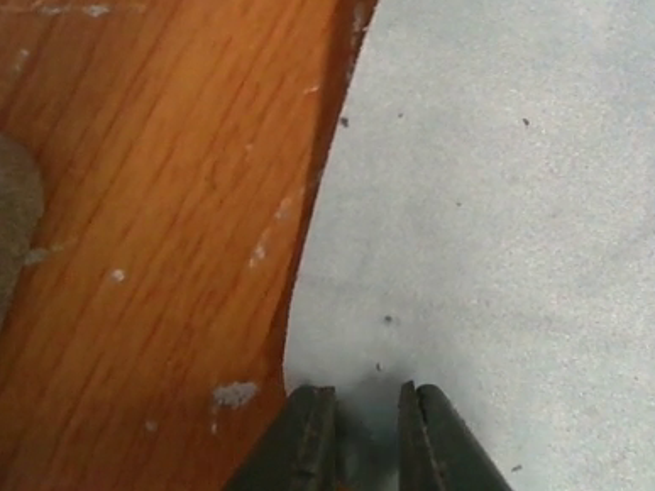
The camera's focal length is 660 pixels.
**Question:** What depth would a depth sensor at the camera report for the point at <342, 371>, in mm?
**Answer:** 100mm.

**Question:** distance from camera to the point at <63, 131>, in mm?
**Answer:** 97mm.

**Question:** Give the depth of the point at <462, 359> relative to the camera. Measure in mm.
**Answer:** 100mm.

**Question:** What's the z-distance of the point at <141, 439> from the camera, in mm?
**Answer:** 101mm.

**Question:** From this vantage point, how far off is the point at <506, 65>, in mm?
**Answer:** 96mm.

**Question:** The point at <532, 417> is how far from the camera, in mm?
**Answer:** 101mm.

